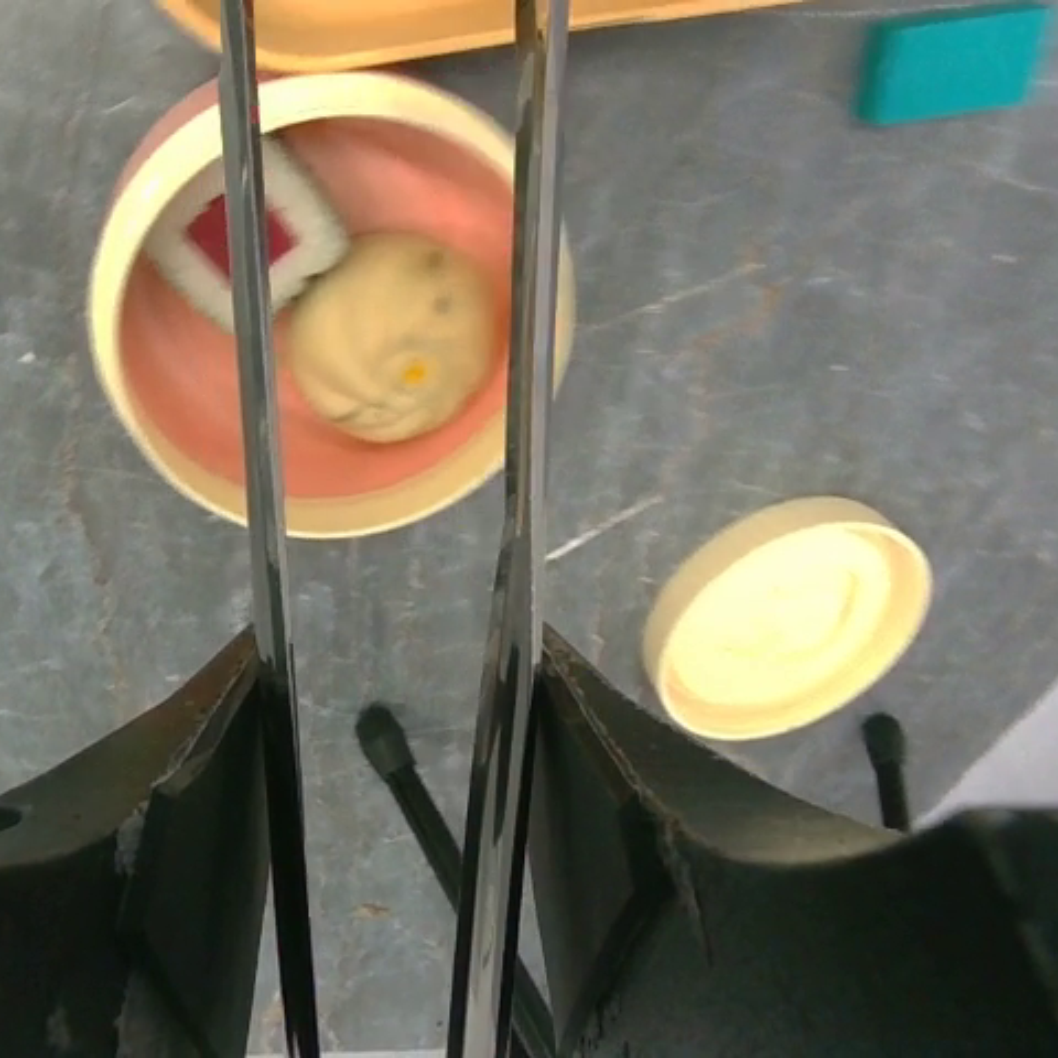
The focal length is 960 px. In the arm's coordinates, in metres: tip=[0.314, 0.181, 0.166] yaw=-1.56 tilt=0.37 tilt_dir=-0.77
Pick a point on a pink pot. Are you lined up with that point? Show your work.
Pink pot: pixel (186, 408)
Spot straight below the gripper: (276, 320)
Error right in the picture ≈ -0.026 m
Error up in the picture ≈ -0.023 m
Picture right, in the arm's axes = (cos(yaw), sin(yaw)) = (cos(-1.56), sin(-1.56)) = (0.011, -1.000)
Picture up, in the arm's axes = (-sin(yaw), cos(yaw)) = (1.000, 0.011)
Move = error right · picture right + error up · picture up = -0.026 · (0.011, -1.000) + (-0.023) · (1.000, 0.011) = (-0.023, 0.026) m
Target = tip + move = (0.314, 0.181) + (-0.023, 0.026) = (0.291, 0.207) m
Length of the move = √((-0.023)² + 0.026²) = 0.035 m
Lined up (within 0.02 m)? 0.035 ≥ 0.02, so no
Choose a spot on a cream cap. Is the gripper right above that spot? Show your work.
Cream cap: pixel (785, 618)
Spot straight below the gripper: (276, 320)
Error right in the picture ≈ 0.201 m
Error up in the picture ≈ -0.161 m
Picture right, in the arm's axes = (cos(yaw), sin(yaw)) = (cos(-1.56), sin(-1.56)) = (0.011, -1.000)
Picture up, in the arm's axes = (-sin(yaw), cos(yaw)) = (1.000, 0.011)
Move = error right · picture right + error up · picture up = 0.201 · (0.011, -1.000) + (-0.161) · (1.000, 0.011) = (-0.159, -0.203) m
Target = tip + move = (0.314, 0.181) + (-0.159, -0.203) = (0.155, -0.022) m
Length of the move = √((-0.159)² + (-0.203)²) = 0.258 m
Lined up (within 0.02 m)? 0.258 ≥ 0.02, so no
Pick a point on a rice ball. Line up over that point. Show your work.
Rice ball: pixel (382, 342)
Spot straight below the gripper: (276, 320)
Error right in the picture ≈ 0.026 m
Error up in the picture ≈ -0.004 m
Picture right, in the arm's axes = (cos(yaw), sin(yaw)) = (cos(-1.56), sin(-1.56)) = (0.011, -1.000)
Picture up, in the arm's axes = (-sin(yaw), cos(yaw)) = (1.000, 0.011)
Move = error right · picture right + error up · picture up = 0.026 · (0.011, -1.000) + (-0.004) · (1.000, 0.011) = (-0.004, -0.026) m
Target = tip + move = (0.314, 0.181) + (-0.004, -0.026) = (0.310, 0.155) m
Length of the move = √((-0.004)² + (-0.026)²) = 0.026 m
Lined up already (within 0.02 m)? 0.026 ≥ 0.02, so no
